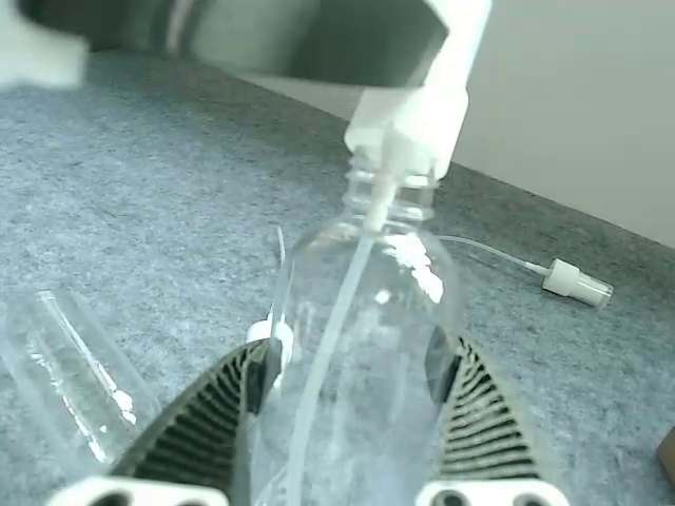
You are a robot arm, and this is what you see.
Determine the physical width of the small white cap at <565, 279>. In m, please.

0.017 meters

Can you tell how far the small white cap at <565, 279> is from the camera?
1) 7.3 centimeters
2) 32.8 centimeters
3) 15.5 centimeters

2)

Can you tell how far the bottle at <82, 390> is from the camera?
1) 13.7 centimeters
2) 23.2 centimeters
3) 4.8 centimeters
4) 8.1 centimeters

2)

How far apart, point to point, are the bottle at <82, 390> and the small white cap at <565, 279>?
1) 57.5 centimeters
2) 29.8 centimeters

2)

